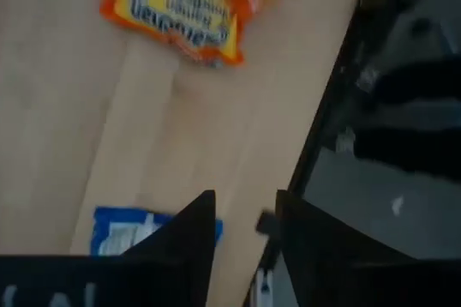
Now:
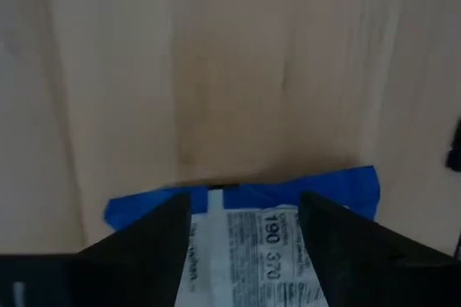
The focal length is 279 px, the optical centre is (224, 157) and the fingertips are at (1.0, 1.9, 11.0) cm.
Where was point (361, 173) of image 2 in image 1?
[216, 222]
